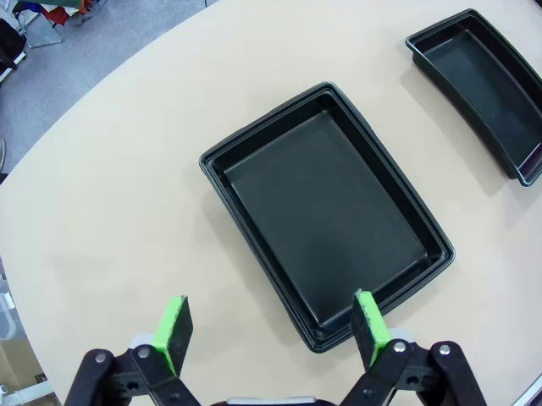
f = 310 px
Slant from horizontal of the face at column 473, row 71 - 0°
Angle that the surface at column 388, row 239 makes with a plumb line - 88°
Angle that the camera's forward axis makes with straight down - 13°
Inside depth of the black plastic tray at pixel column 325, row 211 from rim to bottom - 29 millimetres
